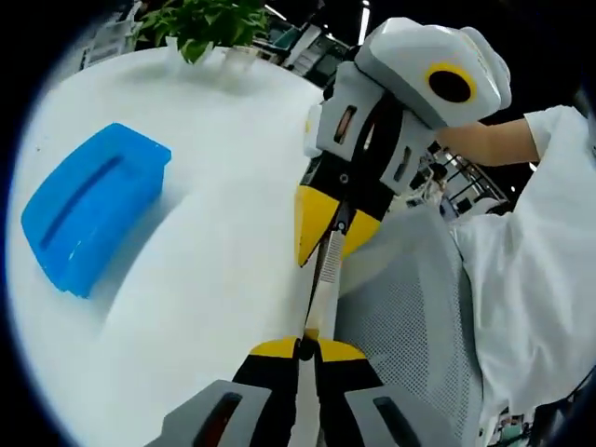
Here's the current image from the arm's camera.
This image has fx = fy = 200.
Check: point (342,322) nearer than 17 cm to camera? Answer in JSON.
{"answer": false}
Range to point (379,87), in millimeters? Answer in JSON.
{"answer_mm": 85}
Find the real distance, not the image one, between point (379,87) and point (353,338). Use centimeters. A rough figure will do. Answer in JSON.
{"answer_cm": 27}
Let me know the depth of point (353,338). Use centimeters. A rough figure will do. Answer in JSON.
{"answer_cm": 24}
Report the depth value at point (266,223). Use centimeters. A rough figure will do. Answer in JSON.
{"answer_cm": 25}
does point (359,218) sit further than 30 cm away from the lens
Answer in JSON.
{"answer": false}
